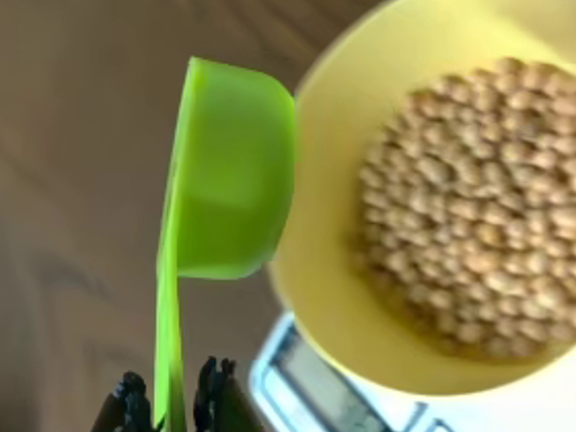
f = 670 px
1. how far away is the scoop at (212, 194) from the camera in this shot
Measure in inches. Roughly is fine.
Around 5 inches.
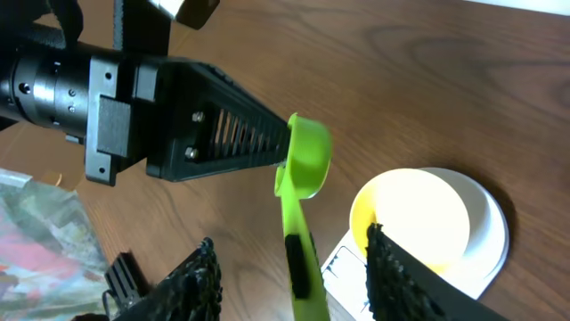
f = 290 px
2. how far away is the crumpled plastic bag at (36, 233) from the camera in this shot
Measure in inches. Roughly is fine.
Around 33 inches.
